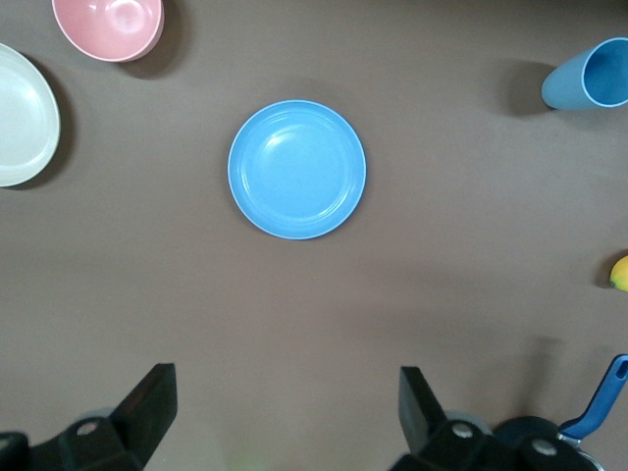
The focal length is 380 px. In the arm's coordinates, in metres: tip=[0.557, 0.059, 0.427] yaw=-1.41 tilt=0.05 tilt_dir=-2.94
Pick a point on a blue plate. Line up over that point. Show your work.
Blue plate: at (296, 170)
Going straight down, the gripper lands at: (306, 230)
Offset right in the image ≈ -0.012 m
Offset up in the image ≈ 0.089 m
Image right, in the arm's axes = (cos(yaw), sin(yaw)) = (cos(-1.41), sin(-1.41)) = (0.160, -0.987)
Image up, in the arm's axes = (-sin(yaw), cos(yaw)) = (0.987, 0.160)
Move = offset right · image right + offset up · image up = -0.012 · (0.160, -0.987) + 0.089 · (0.987, 0.160) = (0.086, 0.026) m
Goal = tip + move = (0.557, 0.059) + (0.086, 0.026) = (0.643, 0.085) m
Length of the move = √(0.086² + 0.026²) = 0.090 m
Lined up before moving (within 0.02 m)? 0.090 ≥ 0.02, so no
